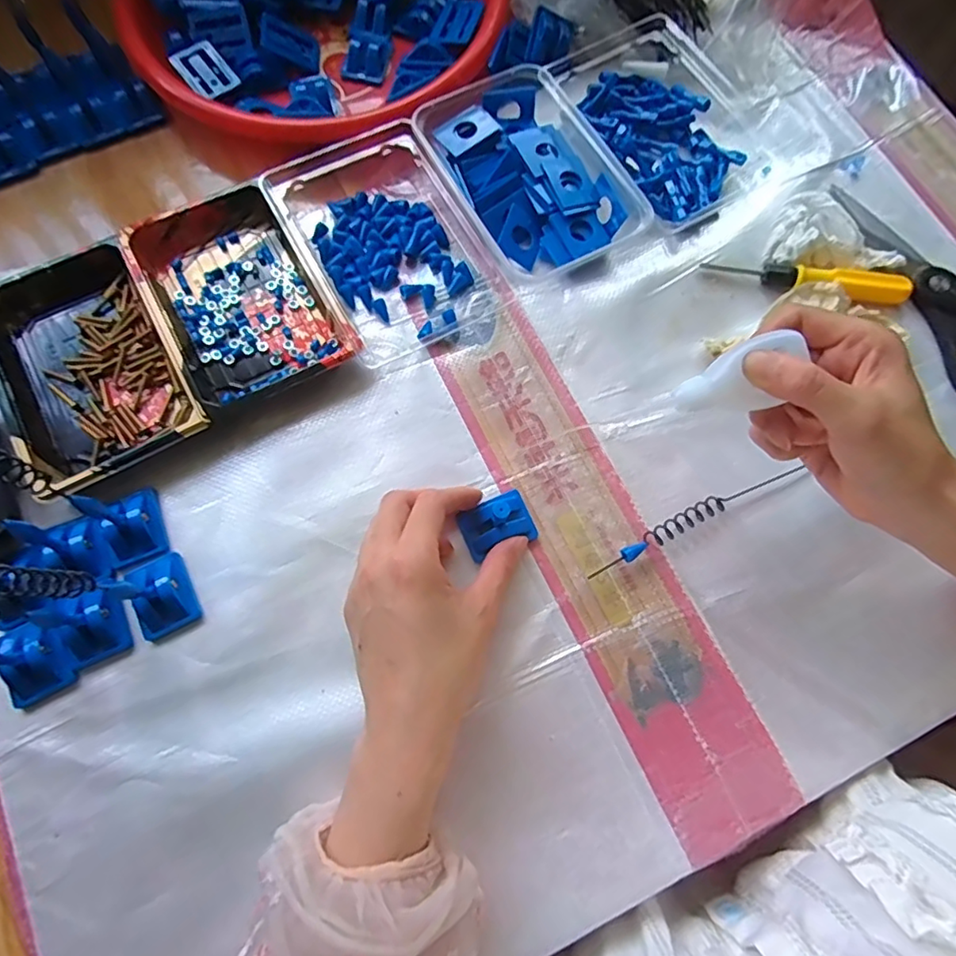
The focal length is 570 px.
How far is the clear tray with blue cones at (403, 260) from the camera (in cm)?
40.2
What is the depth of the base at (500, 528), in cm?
35.7
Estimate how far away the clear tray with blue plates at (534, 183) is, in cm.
41.5
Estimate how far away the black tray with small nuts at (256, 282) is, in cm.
39.1
